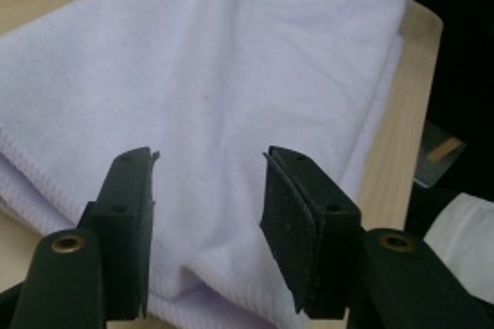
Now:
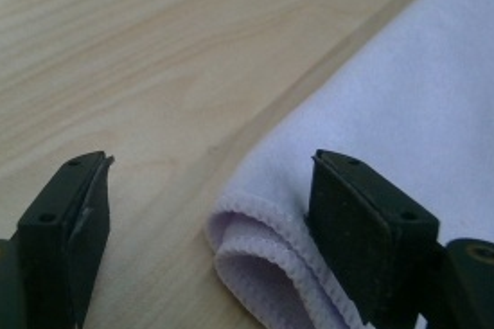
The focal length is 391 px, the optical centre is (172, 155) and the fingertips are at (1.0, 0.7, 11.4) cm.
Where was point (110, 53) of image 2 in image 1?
out of view
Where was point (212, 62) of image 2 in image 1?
[3, 12]
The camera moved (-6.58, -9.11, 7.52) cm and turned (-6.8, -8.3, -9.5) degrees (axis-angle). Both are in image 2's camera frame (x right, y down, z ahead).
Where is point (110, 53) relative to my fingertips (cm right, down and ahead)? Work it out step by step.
In image 1: out of view, so can't triangulate
Depth by eye: about 14.5 cm
Right of the camera = (x - centre x) * depth / focal length = (110 - 172) * 14.5 / 391 = -2.3 cm
Down from the camera = (y - centre y) * depth / focal length = (53 - 155) * 14.5 / 391 = -3.8 cm
Offset = (right, down, depth) - fingertips = (-2.3, -3.8, 14.5) - (1.0, 0.7, 11.4) = (-3.3, -4.5, 3.1) cm
Between the fingers? no
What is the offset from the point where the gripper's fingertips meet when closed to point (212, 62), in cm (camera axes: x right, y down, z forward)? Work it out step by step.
In image 1: (3, 12)
Lens distortion: small
Without the rotation = (3, 12) rotated by (6.8, 8.3, 9.5) degrees = (89, -57)
Disparity in x = 89 - 212 = -123 px
Pixels from centre = 89 - 172 = -83 px
Depth = (focal length * move right - pixels from centre * move ahead) / disparity = (391 * (-6.58) - (-83) * 7.52) / (-123) = (-2572.78 - (-624.16)) / (-123) = -1948.62 / (-123) = 15.8 cm
Right of the camera = (x - centre x) * depth / focal length = (212 - 172) * 15.8 / 391 = 1.6 cm
Down from the camera = (y - centre y) * depth / focal length = (62 - 155) * 15.8 / 391 = -3.8 cm
Offset = (right, down, depth) - fingertips = (1.6, -3.8, 15.8) - (1.0, 0.7, 11.4) = (0.6, -4.5, 4.4) cm
Between the fingers? no
